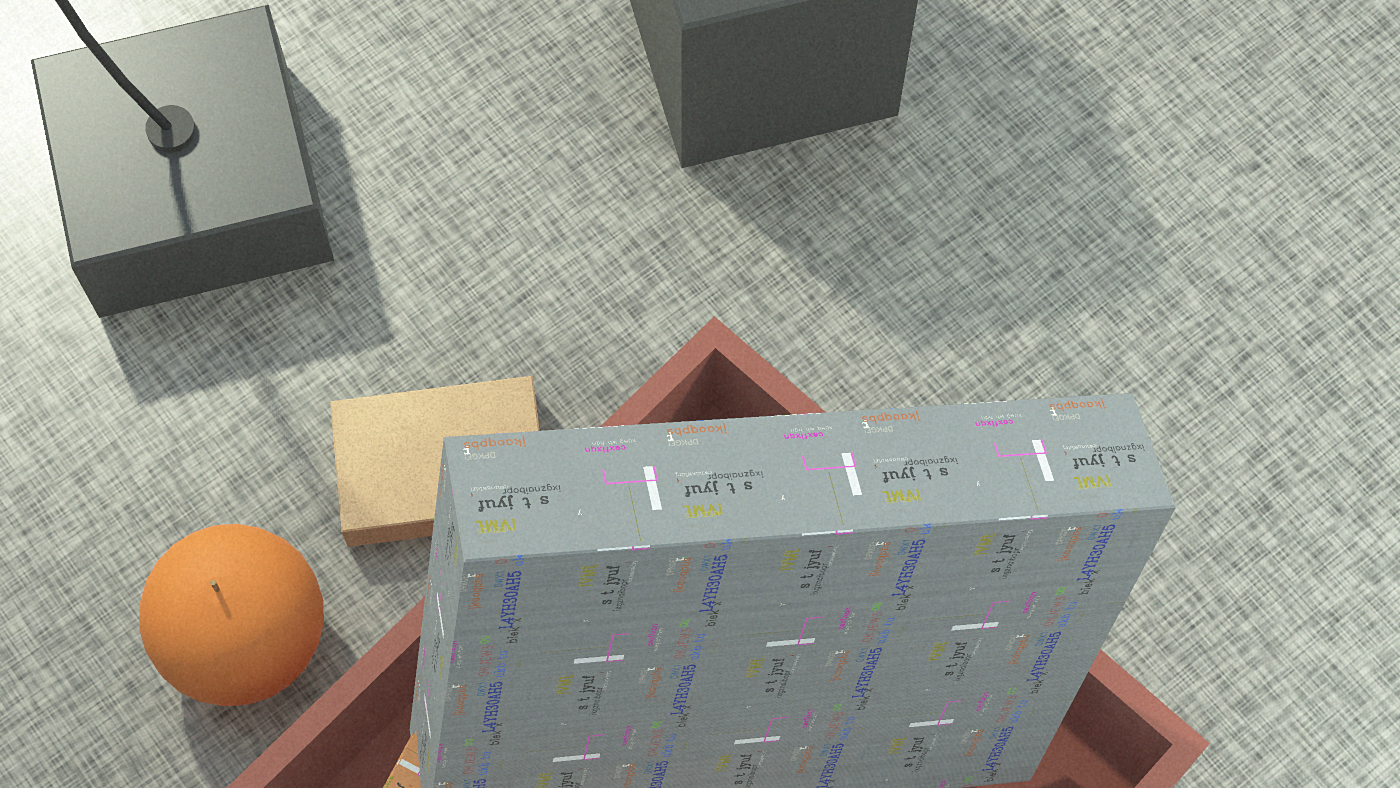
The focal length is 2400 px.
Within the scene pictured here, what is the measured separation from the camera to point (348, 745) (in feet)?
3.622

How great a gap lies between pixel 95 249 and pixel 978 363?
43.9 cm

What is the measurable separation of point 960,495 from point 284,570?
35.2 centimetres

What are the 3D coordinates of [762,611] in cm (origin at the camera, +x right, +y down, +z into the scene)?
(2.4, 8.2, 90.8)

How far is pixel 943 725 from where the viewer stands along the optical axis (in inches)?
39.85

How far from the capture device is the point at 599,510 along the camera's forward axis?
0.864 m

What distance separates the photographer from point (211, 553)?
1088 millimetres

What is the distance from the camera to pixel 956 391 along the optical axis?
3.942ft

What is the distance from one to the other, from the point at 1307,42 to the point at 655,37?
35.2 centimetres

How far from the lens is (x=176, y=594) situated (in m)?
1.081

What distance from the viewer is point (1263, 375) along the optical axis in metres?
1.206

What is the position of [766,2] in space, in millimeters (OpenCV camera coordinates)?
(31, -183, 1122)

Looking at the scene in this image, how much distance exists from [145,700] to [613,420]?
26.1 cm

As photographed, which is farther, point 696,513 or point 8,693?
point 8,693

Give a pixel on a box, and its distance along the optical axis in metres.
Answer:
[408,450], 1.163 metres

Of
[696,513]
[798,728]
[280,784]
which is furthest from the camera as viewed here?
[280,784]

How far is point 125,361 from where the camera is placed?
3.952ft

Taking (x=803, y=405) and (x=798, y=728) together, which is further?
(x=803, y=405)
